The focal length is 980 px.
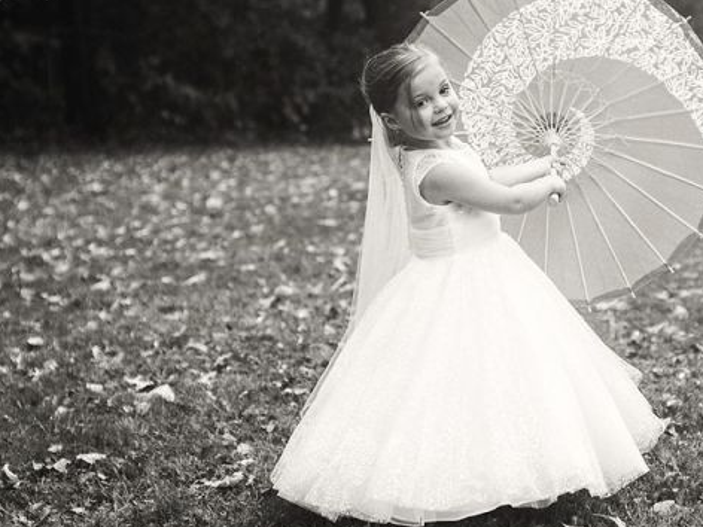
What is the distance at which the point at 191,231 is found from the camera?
354 inches

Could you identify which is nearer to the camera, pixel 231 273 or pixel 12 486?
pixel 12 486

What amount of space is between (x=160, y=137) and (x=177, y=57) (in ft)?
7.02

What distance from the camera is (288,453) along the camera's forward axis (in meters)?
3.71

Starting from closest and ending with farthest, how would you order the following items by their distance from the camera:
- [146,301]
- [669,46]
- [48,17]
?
[669,46] → [146,301] → [48,17]

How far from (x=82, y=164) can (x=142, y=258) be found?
17.1ft

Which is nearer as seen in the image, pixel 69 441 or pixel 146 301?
pixel 69 441

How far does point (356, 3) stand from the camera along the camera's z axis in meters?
20.9

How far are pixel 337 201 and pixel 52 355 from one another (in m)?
4.96

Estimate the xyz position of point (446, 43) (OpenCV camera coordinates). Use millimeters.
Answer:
(370, -860, 3817)

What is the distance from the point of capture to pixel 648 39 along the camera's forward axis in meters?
3.66

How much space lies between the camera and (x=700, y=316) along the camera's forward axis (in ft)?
20.0

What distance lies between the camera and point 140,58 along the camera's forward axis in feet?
56.4

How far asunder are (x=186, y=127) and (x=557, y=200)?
14679 millimetres

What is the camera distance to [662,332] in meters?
5.89

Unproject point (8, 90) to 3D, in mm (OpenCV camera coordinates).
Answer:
(-5814, -2939, 16532)

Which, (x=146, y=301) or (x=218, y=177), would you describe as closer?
(x=146, y=301)

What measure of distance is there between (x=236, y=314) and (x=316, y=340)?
0.75m

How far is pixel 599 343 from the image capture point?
3.81 meters

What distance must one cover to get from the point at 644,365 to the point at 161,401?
259cm

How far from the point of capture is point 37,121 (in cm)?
1628

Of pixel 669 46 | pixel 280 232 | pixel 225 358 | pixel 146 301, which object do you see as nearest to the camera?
pixel 669 46

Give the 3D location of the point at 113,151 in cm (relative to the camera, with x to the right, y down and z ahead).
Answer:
(-348, -165, 1432)
